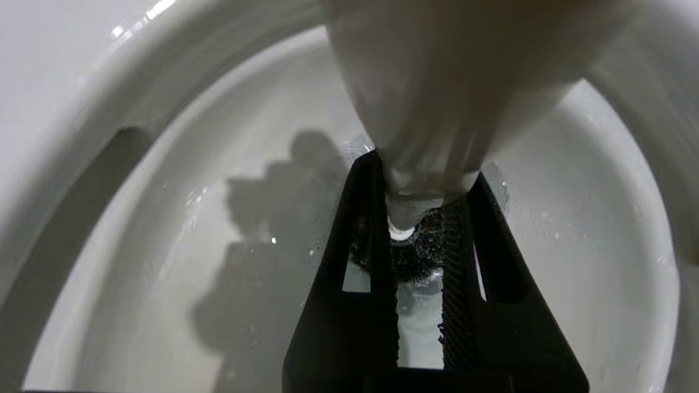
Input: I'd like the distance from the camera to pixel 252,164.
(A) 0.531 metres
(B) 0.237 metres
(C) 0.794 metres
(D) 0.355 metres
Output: B
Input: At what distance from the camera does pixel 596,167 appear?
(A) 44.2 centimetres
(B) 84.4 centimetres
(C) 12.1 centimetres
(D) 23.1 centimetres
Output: D
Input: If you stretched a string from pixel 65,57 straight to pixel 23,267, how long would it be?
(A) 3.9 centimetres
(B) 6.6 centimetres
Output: B
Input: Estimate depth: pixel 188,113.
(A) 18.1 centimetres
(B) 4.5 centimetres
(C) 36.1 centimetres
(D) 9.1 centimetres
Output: A
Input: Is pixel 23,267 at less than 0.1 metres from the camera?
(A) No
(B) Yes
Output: A
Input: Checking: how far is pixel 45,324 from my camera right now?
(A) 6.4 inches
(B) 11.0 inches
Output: A
